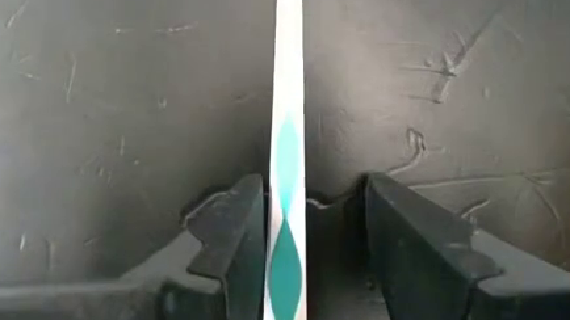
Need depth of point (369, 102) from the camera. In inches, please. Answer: 4.4 in
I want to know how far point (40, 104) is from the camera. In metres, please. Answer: 0.109 m
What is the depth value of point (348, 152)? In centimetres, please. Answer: 11.2 cm
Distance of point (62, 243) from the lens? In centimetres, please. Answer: 11.1 cm
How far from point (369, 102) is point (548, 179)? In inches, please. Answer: 2.0 in
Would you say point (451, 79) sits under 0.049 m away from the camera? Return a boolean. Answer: false
